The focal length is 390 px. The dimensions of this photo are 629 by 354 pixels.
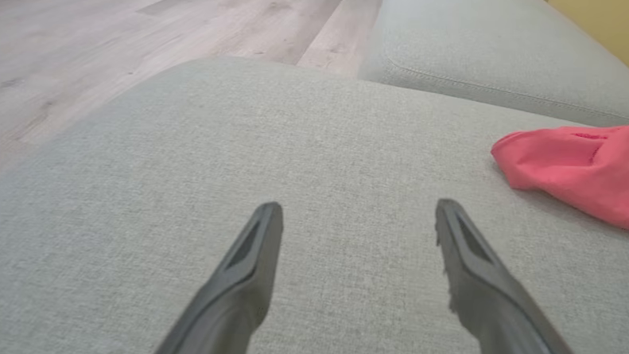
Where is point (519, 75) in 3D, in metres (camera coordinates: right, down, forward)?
(0.338, -0.169, 0.607)

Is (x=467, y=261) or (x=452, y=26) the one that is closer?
(x=467, y=261)

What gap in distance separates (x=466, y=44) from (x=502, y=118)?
0.313 m

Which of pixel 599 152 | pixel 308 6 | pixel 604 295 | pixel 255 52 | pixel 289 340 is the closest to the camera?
pixel 289 340

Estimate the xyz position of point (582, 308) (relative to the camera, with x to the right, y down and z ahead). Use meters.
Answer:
(0.158, 0.078, 0.210)

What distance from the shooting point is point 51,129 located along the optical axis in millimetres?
954

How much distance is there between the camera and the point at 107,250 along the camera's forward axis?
0.757 feet

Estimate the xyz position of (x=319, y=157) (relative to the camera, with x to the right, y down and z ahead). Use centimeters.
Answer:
(0.4, -1.5, 30.7)

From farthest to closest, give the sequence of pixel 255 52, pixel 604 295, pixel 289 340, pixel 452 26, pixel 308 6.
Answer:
pixel 308 6 → pixel 255 52 → pixel 452 26 → pixel 604 295 → pixel 289 340

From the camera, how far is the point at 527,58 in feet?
2.121

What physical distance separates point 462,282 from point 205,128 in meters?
0.291

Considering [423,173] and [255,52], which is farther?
[255,52]

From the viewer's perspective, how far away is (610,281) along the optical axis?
0.225 m

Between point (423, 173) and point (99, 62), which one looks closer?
point (423, 173)

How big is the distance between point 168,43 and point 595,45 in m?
1.329

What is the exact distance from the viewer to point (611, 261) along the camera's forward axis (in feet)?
0.777

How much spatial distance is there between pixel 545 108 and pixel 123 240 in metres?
0.616

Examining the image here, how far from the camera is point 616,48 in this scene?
0.879 metres

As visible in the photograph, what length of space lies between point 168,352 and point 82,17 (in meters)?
1.815

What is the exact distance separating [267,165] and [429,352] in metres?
0.170

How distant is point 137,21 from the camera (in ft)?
5.181

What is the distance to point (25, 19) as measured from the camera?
4.800 ft

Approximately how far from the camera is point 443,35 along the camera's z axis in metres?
0.684
